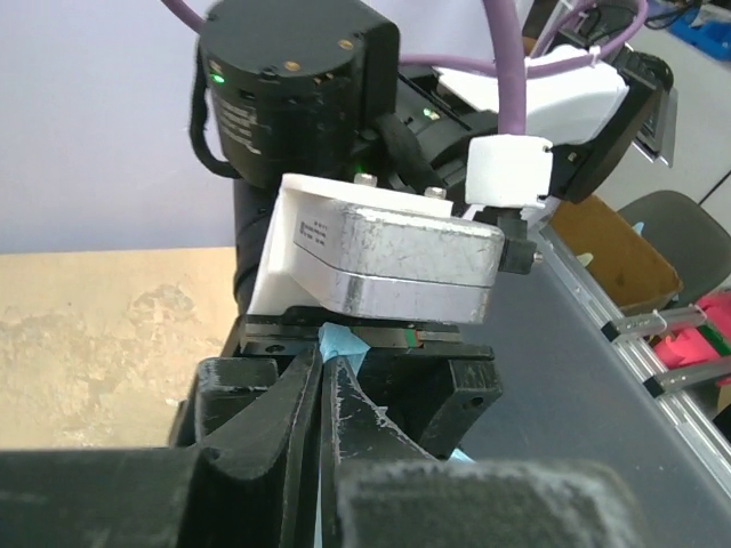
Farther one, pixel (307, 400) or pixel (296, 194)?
pixel (296, 194)

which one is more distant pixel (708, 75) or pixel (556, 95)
pixel (708, 75)

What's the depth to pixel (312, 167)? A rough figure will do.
18 centimetres

